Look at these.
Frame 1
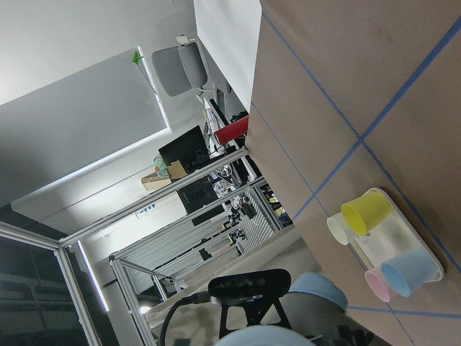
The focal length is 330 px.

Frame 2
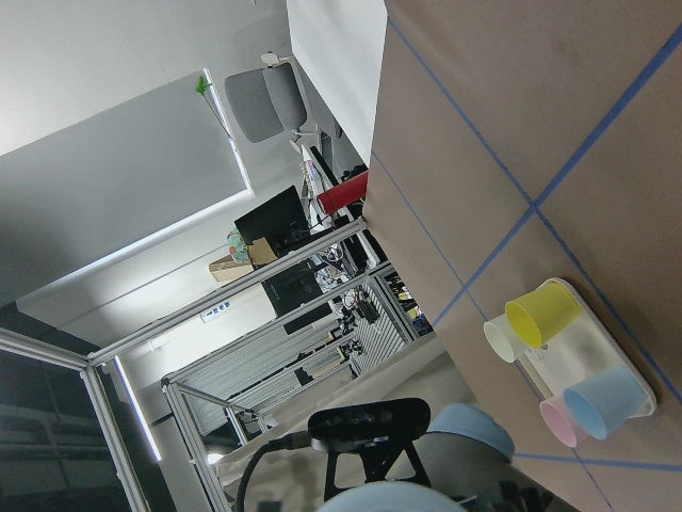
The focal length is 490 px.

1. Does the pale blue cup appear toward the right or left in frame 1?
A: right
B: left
A
